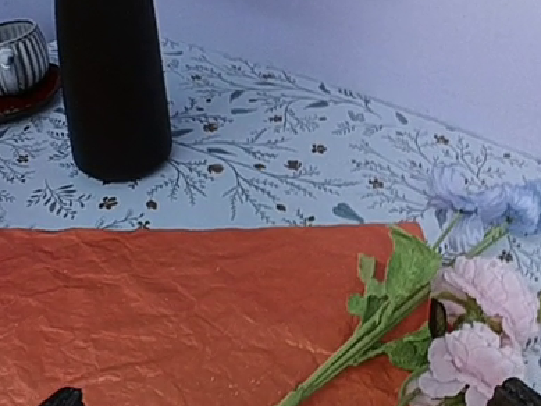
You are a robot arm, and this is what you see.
Operator: Depth estimate for the point at (39, 275), please.
Robot: 324 mm
Operator: Guess how far the red saucer located at (4, 99) is from the lens.
Robot: 510 mm
Operator: Quick one: depth of the striped cup located at (10, 54)?
Robot: 460 mm
Operator: What's the z-distance of the point at (157, 45) from the camera?
Robot: 376 mm
